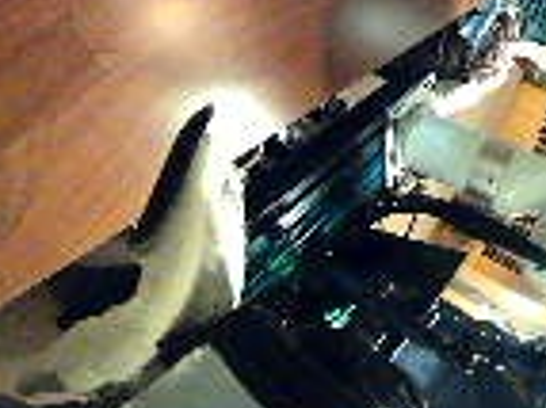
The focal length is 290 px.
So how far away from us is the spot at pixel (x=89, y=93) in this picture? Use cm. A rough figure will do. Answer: about 11 cm
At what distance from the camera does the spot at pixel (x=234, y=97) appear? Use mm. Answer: about 151 mm
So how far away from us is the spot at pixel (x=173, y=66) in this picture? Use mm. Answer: about 123 mm
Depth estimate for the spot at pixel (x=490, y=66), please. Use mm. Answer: about 602 mm
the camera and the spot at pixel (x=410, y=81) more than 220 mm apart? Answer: yes
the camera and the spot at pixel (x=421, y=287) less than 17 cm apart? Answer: no
